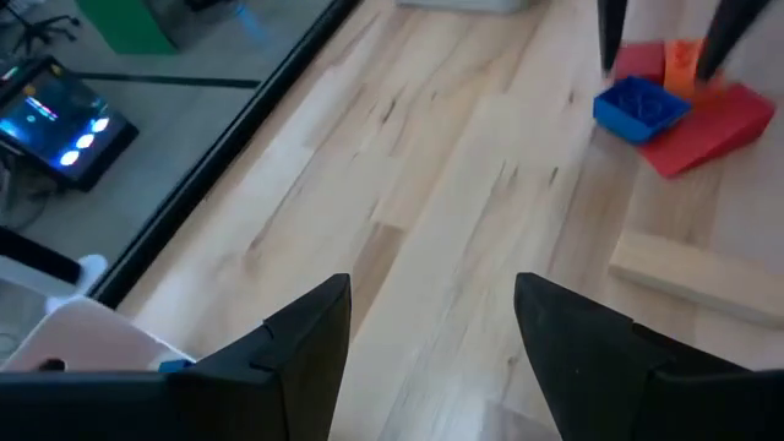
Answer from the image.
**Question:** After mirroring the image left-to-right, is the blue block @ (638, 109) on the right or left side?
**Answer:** Left

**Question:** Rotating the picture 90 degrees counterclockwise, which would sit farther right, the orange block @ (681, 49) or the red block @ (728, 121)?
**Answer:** The red block

